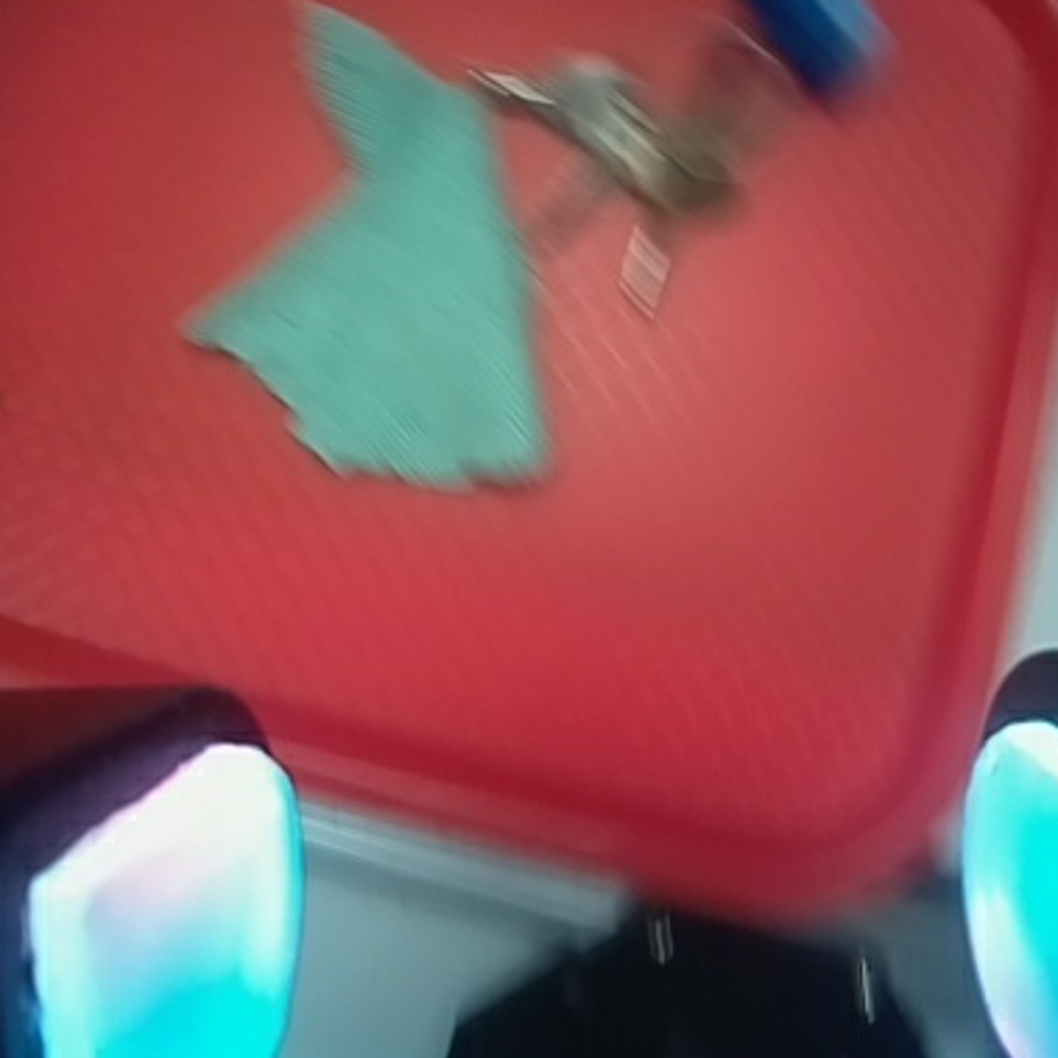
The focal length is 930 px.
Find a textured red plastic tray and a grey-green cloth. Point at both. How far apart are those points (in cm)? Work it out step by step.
Textured red plastic tray: pixel (690, 668), depth ≈ 28.0 cm
Grey-green cloth: pixel (386, 325), depth ≈ 28.1 cm
Offset across the image ≈ 14.0 cm
Depth offset = 28.1 - 28.0 = 0.1 cm
Straight-line distance = √(offset across the image² + depth offset²) = √(14.0² + 0.1²) = 14.0 cm
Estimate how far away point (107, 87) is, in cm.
28.6
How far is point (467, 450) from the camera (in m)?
0.279
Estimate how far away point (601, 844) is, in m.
0.262
